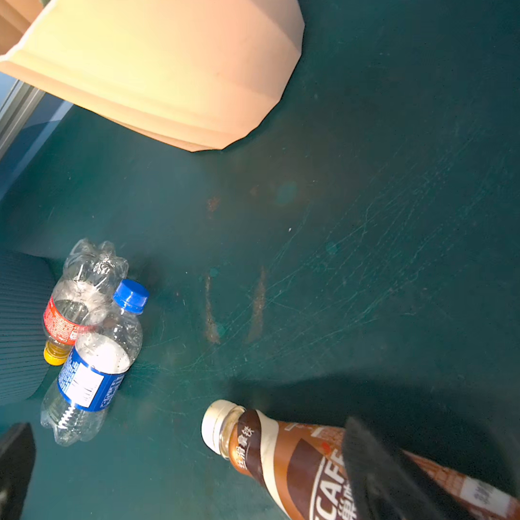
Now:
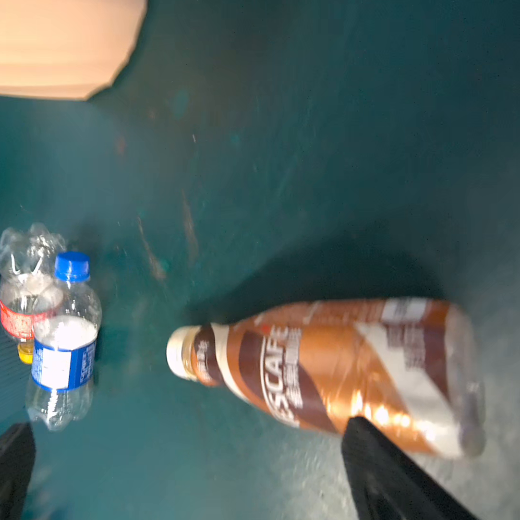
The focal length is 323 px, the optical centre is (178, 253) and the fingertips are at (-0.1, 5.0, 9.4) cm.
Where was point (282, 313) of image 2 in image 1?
[344, 438]
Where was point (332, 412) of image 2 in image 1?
out of view
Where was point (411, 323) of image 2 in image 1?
[495, 515]
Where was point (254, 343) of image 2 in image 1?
[310, 457]
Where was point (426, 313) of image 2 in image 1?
[510, 511]
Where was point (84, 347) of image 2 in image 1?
[116, 375]
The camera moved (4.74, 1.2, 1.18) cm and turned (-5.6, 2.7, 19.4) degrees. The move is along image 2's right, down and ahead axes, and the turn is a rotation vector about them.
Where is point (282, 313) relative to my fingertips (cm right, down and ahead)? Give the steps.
Same point in image 1: (344, 438)
Lens distortion: small
Corrected for the turn = (344, 438) rotated by (5.6, -2.7, -19.4) degrees = (362, 337)
Parallax in x = 362 - 282 = 80 px
Pixels from centre = 362 - 178 = 184 px
Depth = (focal length × move right - pixels from centre × move ahead) / parallax = (323 × 4.74 - 184 × 1.18) / 80 = (1531.02 - 217.12) / 80 = 1313.9 / 80 = 16.4 cm
Right of the camera = (x - centre x) × depth / focal length = (282 - 178) × 16.4 / 323 = 5.3 cm
Down from the camera = (y - centre y) × depth / focal length = (313 - 253) × 16.4 / 323 = 3.0 cm
From the fingertips = (right, down, depth) - fingertips = (5.3, 3.0, 16.4) - (-0.1, 5.0, 9.4) = (5.4, -2.0, 7.0) cm
Would closing now pinch that exact spot? no
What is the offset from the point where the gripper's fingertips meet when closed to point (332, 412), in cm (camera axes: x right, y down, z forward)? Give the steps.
Same point in image 1: out of view, so can't triangulate
Depth by eye ≈ 13.4 cm
Right of the camera ≈ 6.4 cm
Down from the camera ≈ 6.2 cm
From the fingertips = (right, down, depth) - fingertips = (6.4, 6.2, 13.4) - (-0.1, 5.0, 9.4) = (6.5, 1.2, 4.0) cm
Would closing now pinch that exact spot? no
